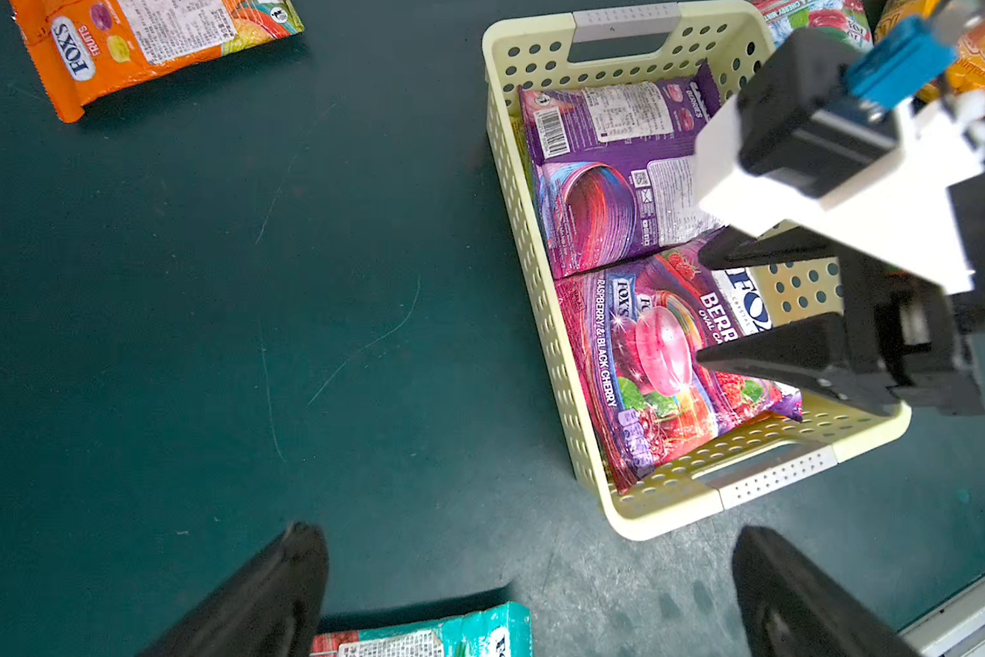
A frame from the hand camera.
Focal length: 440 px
The Euclidean distance from the gripper fingertips to the teal packet at (419, 656) is 22 centimetres.
